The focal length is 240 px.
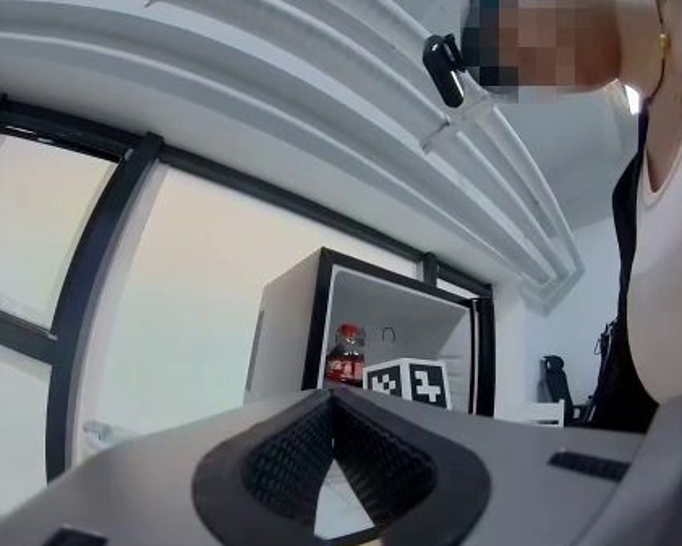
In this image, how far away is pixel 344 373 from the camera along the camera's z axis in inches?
15.18

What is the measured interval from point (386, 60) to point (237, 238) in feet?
3.098

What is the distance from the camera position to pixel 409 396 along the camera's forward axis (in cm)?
24.6

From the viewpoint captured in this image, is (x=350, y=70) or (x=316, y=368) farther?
(x=350, y=70)

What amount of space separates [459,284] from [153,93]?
6.968 ft

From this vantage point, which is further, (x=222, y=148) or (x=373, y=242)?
(x=373, y=242)

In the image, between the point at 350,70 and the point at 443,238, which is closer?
the point at 350,70

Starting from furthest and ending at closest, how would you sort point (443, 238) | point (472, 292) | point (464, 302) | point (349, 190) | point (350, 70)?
1. point (472, 292)
2. point (443, 238)
3. point (349, 190)
4. point (350, 70)
5. point (464, 302)

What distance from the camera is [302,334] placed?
1.128ft

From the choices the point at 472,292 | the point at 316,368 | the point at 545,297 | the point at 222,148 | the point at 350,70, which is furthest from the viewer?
the point at 545,297

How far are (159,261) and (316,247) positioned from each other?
0.727m

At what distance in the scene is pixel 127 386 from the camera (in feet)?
2.049

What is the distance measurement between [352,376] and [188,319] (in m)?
0.721

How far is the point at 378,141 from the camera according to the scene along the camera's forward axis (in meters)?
1.083

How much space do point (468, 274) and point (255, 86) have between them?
6.494ft

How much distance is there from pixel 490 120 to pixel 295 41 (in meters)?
0.824

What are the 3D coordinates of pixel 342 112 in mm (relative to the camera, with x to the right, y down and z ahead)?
(15, -698, 943)

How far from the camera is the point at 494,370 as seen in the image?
485mm

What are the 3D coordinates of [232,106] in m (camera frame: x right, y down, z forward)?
(-0.402, -0.629, 0.751)

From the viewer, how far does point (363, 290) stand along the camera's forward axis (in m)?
0.443

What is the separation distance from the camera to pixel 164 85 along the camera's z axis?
0.606 metres

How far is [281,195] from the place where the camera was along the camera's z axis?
1116 millimetres

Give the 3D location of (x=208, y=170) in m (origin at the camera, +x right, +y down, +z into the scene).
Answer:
(-0.583, -0.451, 0.936)
